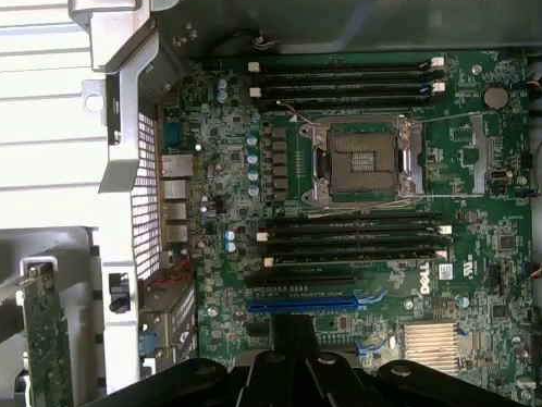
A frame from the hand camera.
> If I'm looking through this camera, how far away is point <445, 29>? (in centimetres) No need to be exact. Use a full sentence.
The depth of point <445, 29> is 31 cm.
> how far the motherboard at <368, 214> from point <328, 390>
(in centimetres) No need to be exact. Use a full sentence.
The distance separating the motherboard at <368, 214> and point <328, 390> is roughly 27 cm.
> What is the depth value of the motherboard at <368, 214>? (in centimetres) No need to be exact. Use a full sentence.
The motherboard at <368, 214> is at a depth of 36 cm.
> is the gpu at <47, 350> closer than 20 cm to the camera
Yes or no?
no
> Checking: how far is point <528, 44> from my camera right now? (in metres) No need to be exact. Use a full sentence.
Measured from the camera, point <528, 44> is 0.35 m away.
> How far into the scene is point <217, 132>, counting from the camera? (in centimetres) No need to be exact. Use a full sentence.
The depth of point <217, 132> is 35 cm.
